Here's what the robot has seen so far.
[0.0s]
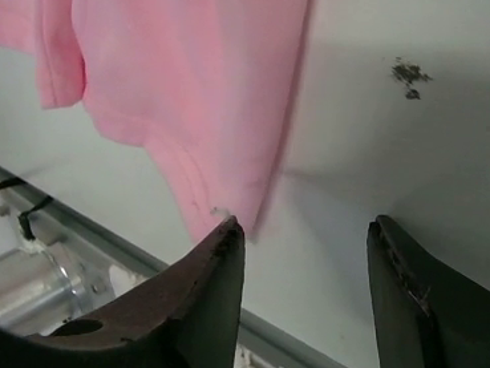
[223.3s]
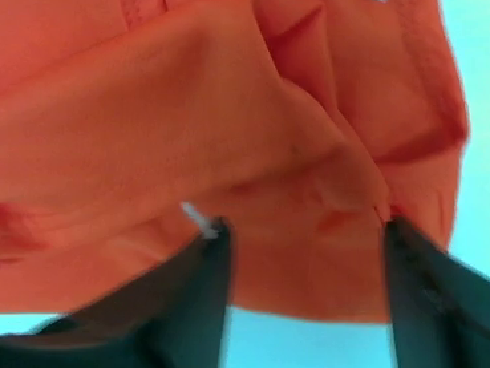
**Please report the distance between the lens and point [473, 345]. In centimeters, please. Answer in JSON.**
{"result_cm": 6.0}

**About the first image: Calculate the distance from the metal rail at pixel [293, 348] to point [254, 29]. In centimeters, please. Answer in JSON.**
{"result_cm": 13.9}

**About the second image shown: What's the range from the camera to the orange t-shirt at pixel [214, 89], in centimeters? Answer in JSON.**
{"result_cm": 16.2}

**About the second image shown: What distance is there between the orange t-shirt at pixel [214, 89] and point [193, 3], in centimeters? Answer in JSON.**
{"result_cm": 2.6}

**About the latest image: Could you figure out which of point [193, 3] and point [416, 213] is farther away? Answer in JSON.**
{"result": "point [416, 213]"}

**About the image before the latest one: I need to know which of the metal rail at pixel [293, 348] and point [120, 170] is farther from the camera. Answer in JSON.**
{"result": "point [120, 170]"}

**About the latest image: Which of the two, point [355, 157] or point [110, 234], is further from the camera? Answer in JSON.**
{"result": "point [110, 234]"}

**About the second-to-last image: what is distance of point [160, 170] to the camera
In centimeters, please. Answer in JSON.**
{"result_cm": 22.5}

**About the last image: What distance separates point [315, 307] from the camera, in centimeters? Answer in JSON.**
{"result_cm": 19.6}

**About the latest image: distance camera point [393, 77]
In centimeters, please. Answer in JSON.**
{"result_cm": 16.3}

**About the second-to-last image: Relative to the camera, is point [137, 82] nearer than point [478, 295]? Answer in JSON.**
{"result": false}

